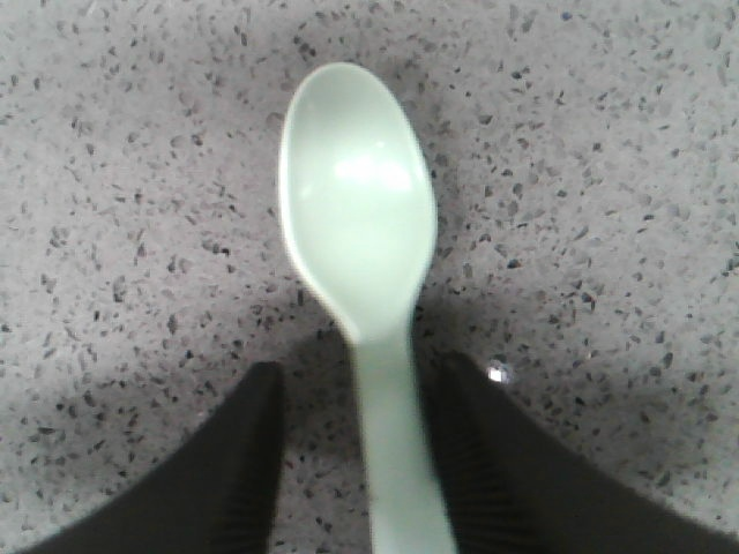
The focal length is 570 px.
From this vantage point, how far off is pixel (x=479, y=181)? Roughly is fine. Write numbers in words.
Thirteen centimetres
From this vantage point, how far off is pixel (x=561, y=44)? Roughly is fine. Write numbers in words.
Thirteen centimetres
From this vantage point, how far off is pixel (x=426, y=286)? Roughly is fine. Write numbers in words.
Thirteen centimetres
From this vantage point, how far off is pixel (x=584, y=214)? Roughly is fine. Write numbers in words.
Thirteen centimetres
